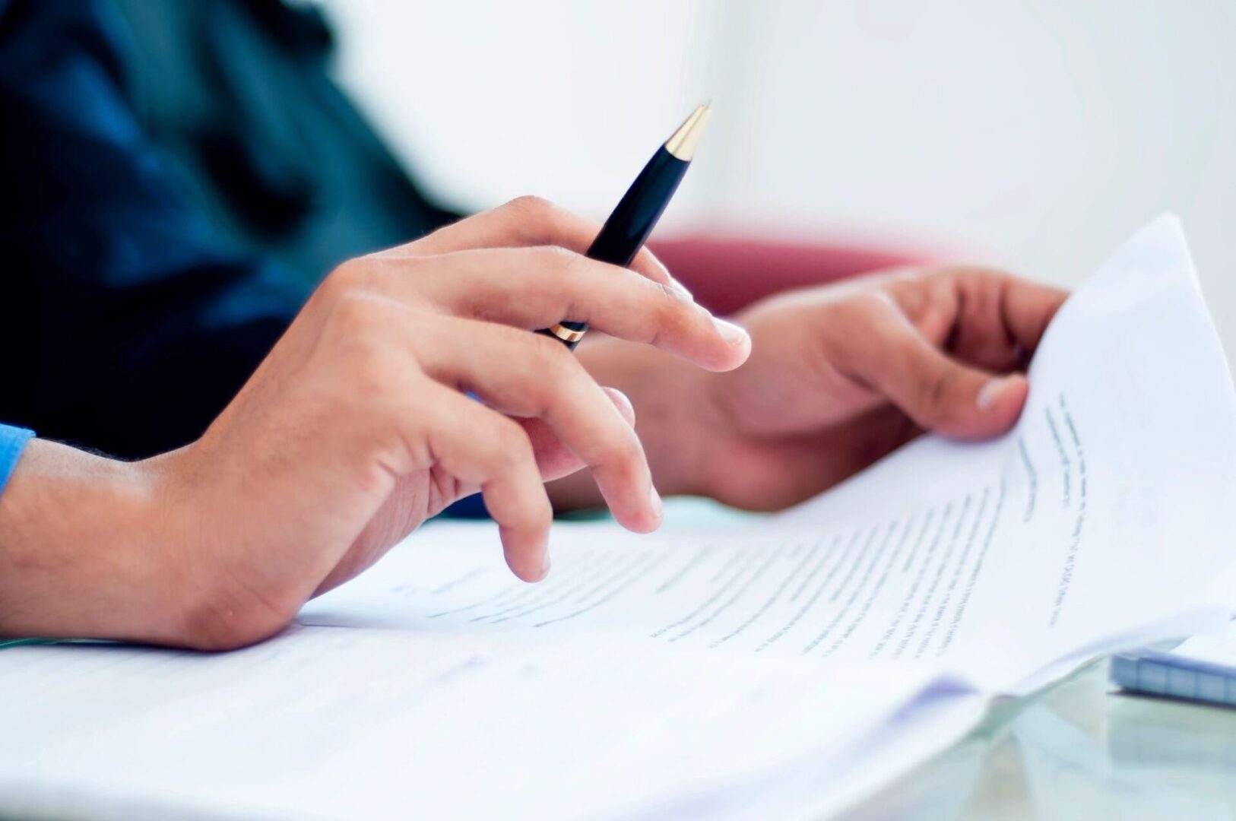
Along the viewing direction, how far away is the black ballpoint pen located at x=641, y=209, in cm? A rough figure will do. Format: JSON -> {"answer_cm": 42}
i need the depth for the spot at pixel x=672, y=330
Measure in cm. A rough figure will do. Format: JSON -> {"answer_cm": 42}
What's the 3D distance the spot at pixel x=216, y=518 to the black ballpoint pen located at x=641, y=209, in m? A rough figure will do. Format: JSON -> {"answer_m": 0.15}
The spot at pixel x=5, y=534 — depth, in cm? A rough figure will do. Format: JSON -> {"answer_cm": 40}
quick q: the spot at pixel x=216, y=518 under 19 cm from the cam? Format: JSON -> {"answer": false}
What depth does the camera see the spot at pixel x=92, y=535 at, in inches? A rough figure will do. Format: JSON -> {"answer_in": 16}
